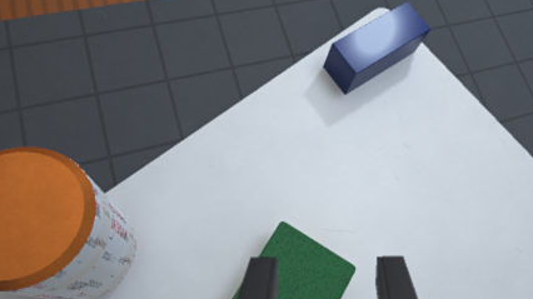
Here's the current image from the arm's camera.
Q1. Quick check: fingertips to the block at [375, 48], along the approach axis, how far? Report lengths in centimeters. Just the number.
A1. 26.3

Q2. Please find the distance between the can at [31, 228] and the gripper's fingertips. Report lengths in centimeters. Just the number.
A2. 14.7

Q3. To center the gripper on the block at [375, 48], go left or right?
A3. right

